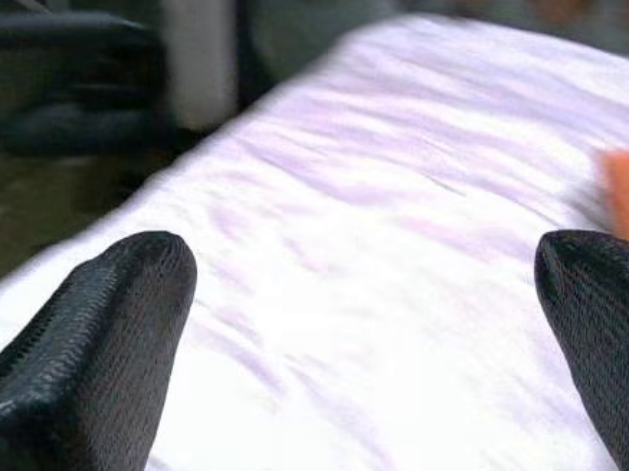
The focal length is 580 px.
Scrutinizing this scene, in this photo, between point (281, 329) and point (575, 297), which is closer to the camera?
point (575, 297)

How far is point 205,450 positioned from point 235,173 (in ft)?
1.170

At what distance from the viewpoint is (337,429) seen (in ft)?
1.105

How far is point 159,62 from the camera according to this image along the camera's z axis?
890mm

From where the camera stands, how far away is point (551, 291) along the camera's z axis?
9.6 centimetres

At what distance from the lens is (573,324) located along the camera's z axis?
9.0 centimetres

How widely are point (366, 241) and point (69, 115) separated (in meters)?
0.661

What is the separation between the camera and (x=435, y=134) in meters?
0.680

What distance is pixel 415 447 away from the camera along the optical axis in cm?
32.8

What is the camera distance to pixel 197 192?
0.606m

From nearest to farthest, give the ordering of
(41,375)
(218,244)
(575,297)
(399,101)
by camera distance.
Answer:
(41,375) < (575,297) < (218,244) < (399,101)

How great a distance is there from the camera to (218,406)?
35.1 centimetres

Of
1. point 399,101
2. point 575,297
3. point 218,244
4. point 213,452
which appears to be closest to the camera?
point 575,297

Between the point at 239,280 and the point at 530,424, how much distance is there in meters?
0.229

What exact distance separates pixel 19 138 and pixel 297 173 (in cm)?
56.6

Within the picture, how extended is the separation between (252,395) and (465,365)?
0.136m

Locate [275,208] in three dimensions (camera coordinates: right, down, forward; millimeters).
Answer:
(-37, -26, 554)

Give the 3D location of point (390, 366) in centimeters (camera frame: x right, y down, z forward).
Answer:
(4.9, 8.3, 37.4)

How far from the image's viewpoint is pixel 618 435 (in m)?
0.079

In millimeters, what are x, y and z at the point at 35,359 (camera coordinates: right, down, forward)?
(-30, 13, 64)

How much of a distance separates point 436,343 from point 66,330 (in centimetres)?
34.6

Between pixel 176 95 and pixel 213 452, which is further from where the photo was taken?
pixel 176 95

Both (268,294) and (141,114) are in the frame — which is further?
(141,114)
